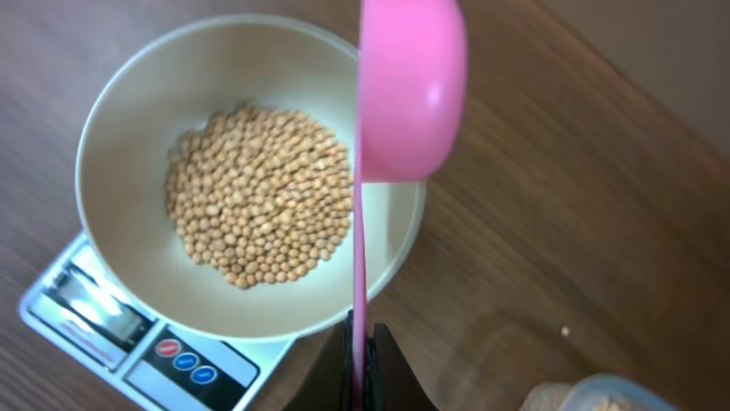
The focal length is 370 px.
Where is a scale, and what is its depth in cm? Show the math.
Pixel: (178, 370)
Opposite edges: (35, 282), (255, 392)
Apparent span = √((255 - 35)² + (392 - 282)²) = 246 px
Physical span ≈ 15.5 cm
Depth = focal length · physical span / apparent span = 370 · 15.5 / 246 = 23.3 cm
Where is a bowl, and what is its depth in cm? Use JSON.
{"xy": [269, 61], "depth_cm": 22.4}
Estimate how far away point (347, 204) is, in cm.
24.8
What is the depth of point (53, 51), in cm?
27.2
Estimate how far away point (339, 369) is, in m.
0.068
